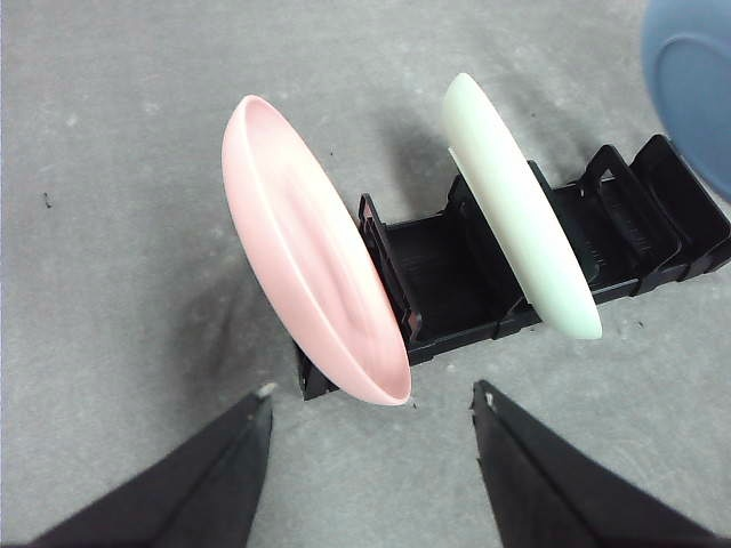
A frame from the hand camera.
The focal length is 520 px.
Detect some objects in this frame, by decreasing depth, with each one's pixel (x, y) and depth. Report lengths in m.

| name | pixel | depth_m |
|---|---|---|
| black dish rack | [633, 230] | 0.454 |
| pink plate | [308, 257] | 0.355 |

